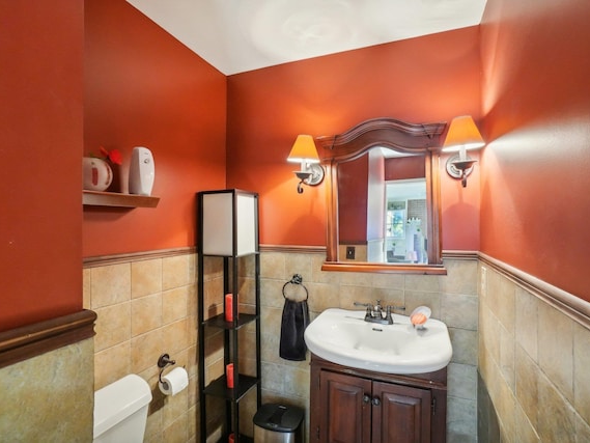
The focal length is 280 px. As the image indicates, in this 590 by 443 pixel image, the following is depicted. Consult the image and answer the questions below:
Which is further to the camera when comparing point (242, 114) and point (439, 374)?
point (242, 114)

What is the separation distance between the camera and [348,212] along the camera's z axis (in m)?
1.79

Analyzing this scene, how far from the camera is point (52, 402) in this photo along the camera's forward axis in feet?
1.96

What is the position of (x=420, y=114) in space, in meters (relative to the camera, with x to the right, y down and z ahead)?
(0.77, -0.65, 1.66)

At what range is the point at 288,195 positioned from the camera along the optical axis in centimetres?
195

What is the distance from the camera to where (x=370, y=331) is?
5.15 ft

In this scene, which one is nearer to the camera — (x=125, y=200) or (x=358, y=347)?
(x=125, y=200)

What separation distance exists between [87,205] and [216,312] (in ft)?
3.53

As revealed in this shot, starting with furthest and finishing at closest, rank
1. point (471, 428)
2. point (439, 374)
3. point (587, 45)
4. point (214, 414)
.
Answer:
point (214, 414), point (471, 428), point (439, 374), point (587, 45)

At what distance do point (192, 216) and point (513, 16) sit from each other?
1866 millimetres

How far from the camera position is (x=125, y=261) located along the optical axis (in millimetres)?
1398

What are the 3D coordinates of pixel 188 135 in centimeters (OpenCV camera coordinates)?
(-68, -55, 181)

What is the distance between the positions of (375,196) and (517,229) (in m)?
0.83

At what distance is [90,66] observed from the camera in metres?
1.28

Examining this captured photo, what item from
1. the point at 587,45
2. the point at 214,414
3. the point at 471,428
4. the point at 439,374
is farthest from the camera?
the point at 214,414

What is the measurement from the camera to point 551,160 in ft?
2.43

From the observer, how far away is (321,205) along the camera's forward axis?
187 cm

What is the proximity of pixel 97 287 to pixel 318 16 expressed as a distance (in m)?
1.81

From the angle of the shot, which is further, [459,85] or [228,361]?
[228,361]

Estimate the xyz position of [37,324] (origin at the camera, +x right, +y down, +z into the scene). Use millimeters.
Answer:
(-513, 206, 577)

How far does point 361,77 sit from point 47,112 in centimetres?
168

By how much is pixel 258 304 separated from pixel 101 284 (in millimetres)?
975

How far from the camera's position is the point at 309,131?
75.2 inches
